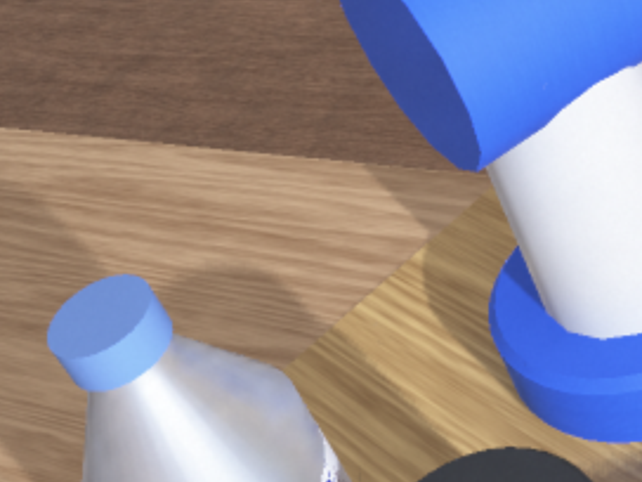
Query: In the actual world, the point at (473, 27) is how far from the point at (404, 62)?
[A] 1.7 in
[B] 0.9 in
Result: A
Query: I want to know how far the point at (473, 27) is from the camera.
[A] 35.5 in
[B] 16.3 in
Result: B
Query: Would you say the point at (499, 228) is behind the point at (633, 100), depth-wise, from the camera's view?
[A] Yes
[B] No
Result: A
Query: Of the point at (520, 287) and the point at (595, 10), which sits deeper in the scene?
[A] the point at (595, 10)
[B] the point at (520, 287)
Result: B
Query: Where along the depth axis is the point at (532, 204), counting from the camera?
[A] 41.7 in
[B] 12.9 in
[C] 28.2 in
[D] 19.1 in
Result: D
